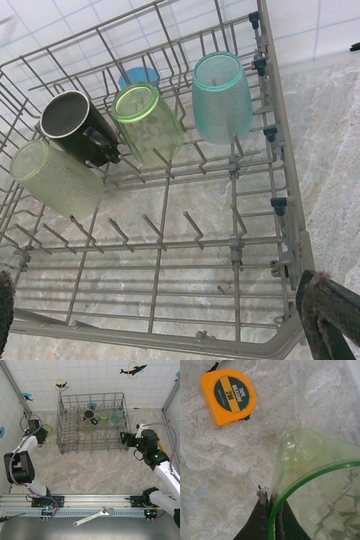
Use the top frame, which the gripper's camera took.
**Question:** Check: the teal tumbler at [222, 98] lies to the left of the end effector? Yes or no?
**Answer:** No

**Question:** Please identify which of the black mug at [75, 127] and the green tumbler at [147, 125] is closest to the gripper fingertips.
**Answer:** The green tumbler

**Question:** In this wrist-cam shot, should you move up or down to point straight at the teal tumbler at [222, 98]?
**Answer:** Up

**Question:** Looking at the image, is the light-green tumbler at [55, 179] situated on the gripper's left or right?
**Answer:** Left

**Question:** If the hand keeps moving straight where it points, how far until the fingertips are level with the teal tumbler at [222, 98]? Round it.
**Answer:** About 26cm

